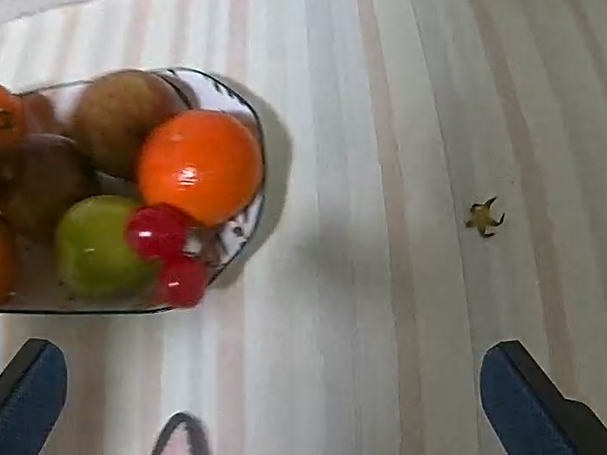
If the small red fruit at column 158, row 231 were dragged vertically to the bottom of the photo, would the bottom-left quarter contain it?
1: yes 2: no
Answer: 1
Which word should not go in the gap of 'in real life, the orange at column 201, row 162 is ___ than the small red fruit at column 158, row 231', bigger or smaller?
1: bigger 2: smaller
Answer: 2
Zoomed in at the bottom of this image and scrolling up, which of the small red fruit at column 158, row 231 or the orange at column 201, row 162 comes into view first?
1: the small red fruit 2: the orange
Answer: 1
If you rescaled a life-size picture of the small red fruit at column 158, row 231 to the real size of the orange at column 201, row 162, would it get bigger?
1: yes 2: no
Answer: 1
